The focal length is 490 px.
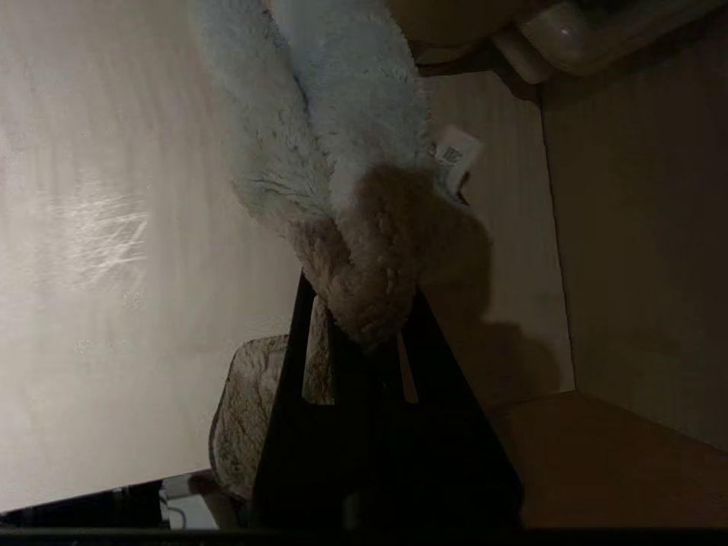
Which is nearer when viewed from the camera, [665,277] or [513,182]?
[665,277]

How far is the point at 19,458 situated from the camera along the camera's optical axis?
0.881ft

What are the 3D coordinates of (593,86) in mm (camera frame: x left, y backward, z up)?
(-123, -276, 101)

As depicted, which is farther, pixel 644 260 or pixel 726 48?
pixel 644 260

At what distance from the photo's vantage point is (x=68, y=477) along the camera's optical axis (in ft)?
0.900

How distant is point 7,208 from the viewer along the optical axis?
0.876ft

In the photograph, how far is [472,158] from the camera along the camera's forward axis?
0.325m

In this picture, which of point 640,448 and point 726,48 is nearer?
point 726,48

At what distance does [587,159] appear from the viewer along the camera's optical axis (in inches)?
11.62

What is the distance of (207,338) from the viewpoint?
11.53 inches

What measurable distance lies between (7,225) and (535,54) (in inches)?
12.39

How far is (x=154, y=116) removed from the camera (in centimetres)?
28.4

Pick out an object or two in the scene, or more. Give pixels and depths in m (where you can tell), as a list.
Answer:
- tabletop [20,228]: 0.269 m
- cloth [333,152]

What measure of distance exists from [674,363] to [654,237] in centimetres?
6.5

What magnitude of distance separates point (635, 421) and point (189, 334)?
0.263 metres

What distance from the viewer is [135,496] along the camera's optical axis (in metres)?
0.288

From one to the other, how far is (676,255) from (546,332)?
0.107 m

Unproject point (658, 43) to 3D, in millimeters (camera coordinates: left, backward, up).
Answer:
(-131, -233, 103)
